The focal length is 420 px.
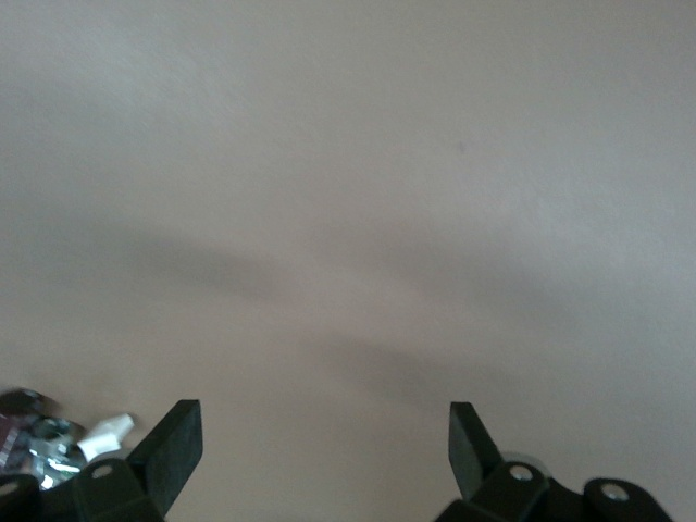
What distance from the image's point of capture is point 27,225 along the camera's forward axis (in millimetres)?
276

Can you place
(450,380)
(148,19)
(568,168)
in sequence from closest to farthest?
1. (148,19)
2. (568,168)
3. (450,380)

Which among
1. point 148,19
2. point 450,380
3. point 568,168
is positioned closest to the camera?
point 148,19

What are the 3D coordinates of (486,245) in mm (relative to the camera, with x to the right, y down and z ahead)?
(94, -14, 294)

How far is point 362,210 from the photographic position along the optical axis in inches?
11.20

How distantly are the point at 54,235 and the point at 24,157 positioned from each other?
0.169 feet

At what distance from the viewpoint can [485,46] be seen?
0.264 meters

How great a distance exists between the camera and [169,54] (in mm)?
257

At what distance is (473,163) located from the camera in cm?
28.1

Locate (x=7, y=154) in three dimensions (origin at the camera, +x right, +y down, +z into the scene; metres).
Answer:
(-0.219, -0.070, 0.265)

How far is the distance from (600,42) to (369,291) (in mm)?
220

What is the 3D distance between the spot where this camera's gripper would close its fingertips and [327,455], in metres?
0.184

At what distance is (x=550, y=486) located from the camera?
0.335 feet

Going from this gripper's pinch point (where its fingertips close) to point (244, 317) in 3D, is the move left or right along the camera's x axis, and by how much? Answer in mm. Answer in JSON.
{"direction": "left", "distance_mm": 65}

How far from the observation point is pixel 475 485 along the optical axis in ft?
0.381

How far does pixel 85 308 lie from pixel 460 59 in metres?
0.302

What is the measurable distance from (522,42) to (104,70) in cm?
26.1

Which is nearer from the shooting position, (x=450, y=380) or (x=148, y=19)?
(x=148, y=19)

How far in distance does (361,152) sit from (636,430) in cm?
31.0

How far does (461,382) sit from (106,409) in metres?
0.265

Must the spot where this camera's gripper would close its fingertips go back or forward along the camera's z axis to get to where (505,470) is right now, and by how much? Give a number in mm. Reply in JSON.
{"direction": "back", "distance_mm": 58}

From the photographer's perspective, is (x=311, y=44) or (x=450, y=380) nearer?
(x=311, y=44)

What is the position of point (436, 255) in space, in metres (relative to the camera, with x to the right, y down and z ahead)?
(0.059, -0.007, 0.294)

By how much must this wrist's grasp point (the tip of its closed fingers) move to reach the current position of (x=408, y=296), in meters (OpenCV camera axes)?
(0.051, -0.040, 0.136)

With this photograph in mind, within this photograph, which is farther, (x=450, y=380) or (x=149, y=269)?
(x=450, y=380)

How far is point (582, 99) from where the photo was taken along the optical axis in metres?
0.275

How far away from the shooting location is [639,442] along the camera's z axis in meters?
0.339
